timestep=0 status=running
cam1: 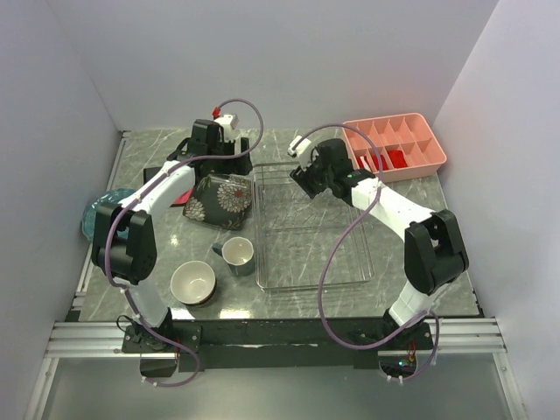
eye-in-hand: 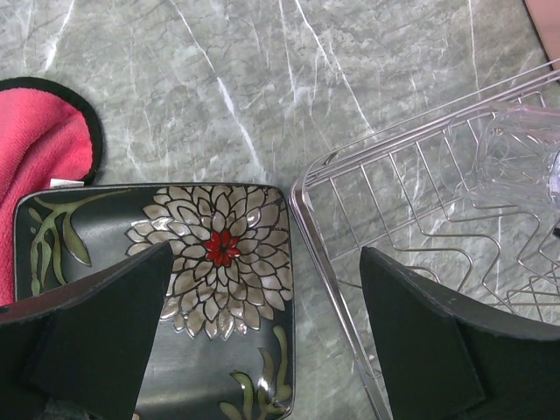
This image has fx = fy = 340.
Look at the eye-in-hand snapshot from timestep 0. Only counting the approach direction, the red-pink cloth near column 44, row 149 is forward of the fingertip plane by 11 centimetres.
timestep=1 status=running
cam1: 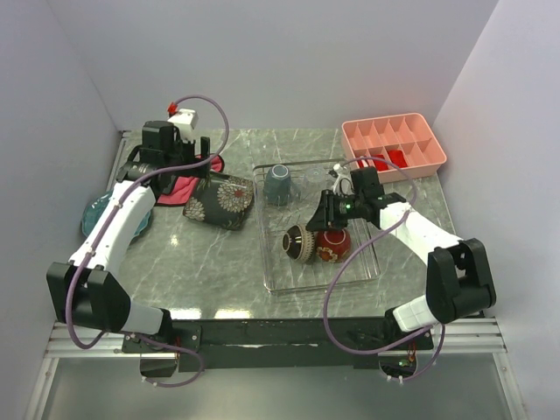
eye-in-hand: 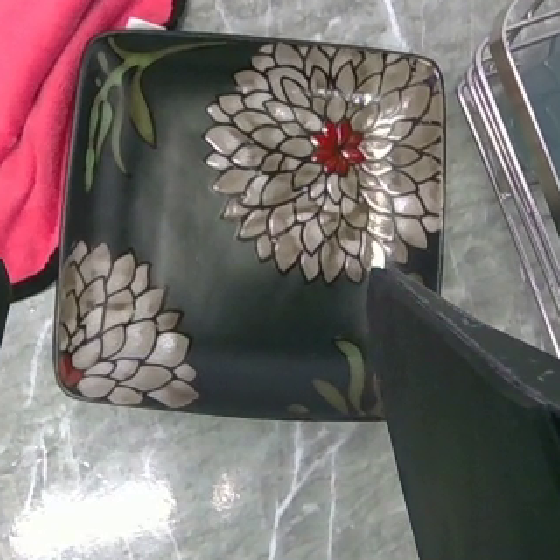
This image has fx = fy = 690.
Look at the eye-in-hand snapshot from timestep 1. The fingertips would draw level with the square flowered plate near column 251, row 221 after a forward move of 14 centimetres.
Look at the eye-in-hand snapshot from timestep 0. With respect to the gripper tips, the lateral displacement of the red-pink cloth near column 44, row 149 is 16 centimetres left.
